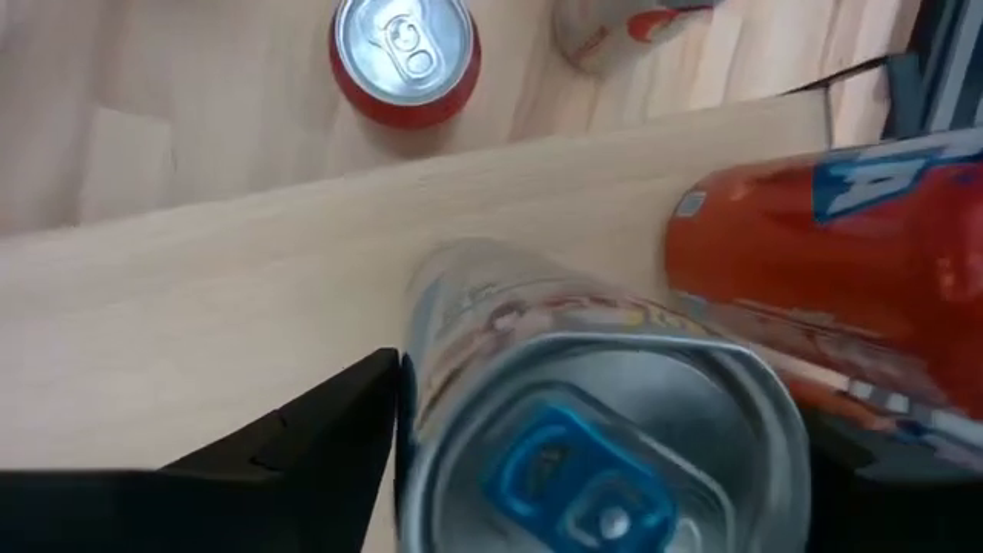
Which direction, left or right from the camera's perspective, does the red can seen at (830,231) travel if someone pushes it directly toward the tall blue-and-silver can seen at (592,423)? left
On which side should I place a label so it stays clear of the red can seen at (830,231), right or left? left
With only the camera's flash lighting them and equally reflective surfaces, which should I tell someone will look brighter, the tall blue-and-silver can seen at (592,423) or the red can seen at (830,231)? the tall blue-and-silver can
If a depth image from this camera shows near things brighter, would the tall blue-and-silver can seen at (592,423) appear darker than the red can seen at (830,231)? no
